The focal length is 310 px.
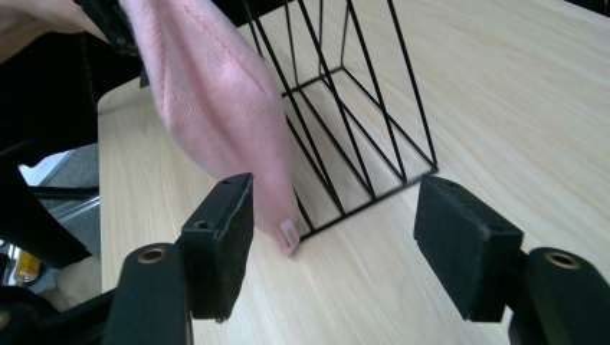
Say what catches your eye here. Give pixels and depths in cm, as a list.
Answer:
- beanie [216, 114]: 18.5 cm
- rack [360, 108]: 34.5 cm

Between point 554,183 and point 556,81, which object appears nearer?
point 554,183

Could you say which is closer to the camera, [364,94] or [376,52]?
[364,94]

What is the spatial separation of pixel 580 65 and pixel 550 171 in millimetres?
134

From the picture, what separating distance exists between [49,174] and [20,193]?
3.992 ft

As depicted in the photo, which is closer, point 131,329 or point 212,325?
point 131,329

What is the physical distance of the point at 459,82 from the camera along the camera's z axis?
330 mm

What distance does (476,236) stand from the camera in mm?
72

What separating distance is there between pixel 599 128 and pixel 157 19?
347 millimetres

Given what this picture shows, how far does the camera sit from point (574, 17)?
1.110 feet

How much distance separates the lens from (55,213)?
1.261m

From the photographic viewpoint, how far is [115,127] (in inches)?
17.41

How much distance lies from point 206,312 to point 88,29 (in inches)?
12.86

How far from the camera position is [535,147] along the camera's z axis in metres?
0.270

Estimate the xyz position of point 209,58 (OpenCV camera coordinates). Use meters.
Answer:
(-0.054, -0.066, 0.177)

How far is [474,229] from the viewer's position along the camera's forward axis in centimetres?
7.3

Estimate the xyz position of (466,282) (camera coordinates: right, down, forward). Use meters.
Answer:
(0.040, 0.027, 0.076)

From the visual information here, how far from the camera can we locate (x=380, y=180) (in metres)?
0.290
